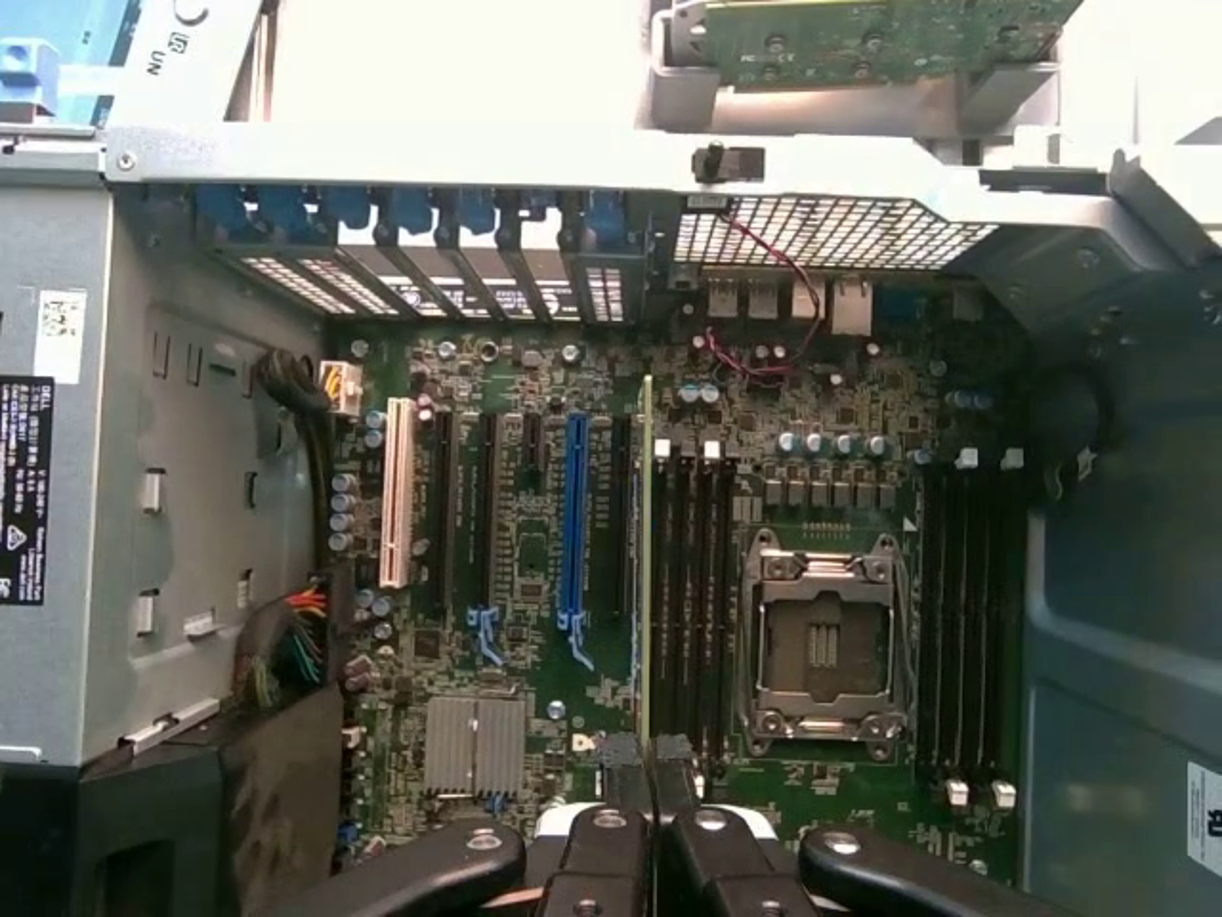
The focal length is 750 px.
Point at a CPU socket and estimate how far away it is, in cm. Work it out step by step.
Pixel: (821, 640)
Opposite edges: (821, 739), (830, 554)
Apparent span = sqrt((830 - 821)**2 + (739 - 554)**2) = 185 px
True span ~ 8.4 cm
Distance from the camera = focal length * true span / apparent span = 750 * 8.4 / 185 = 34.1 cm
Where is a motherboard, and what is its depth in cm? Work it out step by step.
Pixel: (728, 533)
Opposite edges: (358, 569), (1020, 583)
Apparent span = sqrt((1020 - 358)**2 + (583 - 569)**2) = 662 px
True span ~ 30.6 cm
Distance from the camera = focal length * true span / apparent span = 750 * 30.6 / 662 = 34.7 cm
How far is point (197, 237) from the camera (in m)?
0.251
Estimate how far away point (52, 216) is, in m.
0.212
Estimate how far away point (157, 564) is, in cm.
23.9
